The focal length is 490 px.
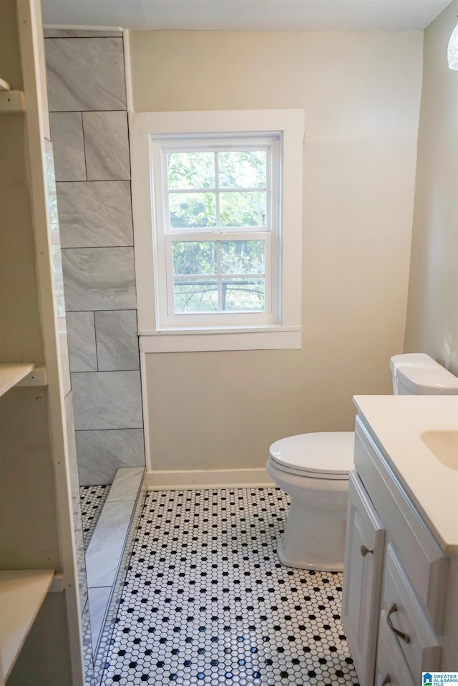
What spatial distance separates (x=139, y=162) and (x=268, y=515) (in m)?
1.83

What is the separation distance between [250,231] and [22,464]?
1684 mm

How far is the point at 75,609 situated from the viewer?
128cm

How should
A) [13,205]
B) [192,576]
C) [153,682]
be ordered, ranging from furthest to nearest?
[192,576]
[153,682]
[13,205]

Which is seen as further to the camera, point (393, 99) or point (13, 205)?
point (393, 99)

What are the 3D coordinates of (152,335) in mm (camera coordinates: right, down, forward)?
(-394, -39, 2518)

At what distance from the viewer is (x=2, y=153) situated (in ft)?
3.61

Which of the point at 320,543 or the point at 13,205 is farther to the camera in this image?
the point at 320,543

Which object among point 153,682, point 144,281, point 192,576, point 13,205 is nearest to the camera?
point 13,205

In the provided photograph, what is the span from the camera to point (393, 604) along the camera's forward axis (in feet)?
3.57

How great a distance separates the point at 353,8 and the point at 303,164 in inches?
25.4

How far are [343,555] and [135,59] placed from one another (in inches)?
94.0

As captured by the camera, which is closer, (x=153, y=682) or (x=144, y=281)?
(x=153, y=682)

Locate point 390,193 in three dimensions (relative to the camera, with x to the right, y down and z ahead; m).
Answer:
(0.79, -0.73, 2.41)

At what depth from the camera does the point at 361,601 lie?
4.37 ft

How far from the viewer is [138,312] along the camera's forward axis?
249 cm

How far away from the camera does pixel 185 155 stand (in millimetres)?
2461

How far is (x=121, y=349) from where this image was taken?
2.53 m

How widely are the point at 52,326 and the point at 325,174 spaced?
1.70 metres

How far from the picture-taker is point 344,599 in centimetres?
153

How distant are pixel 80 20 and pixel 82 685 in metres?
2.49

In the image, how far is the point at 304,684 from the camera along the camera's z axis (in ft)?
5.06

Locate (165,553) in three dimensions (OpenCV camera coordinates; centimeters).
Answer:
(-28, 93, 218)
